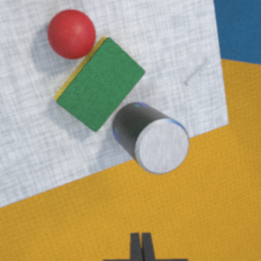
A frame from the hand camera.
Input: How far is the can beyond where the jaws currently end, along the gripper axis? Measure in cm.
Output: Approx. 26.0 cm.
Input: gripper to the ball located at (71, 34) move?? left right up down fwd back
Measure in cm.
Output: 6.2 cm left, then 10.1 cm up, then 27.8 cm forward.
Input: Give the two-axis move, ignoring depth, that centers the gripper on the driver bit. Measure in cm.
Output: 11.3 cm right, then 4.8 cm up.
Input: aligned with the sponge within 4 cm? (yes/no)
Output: No.
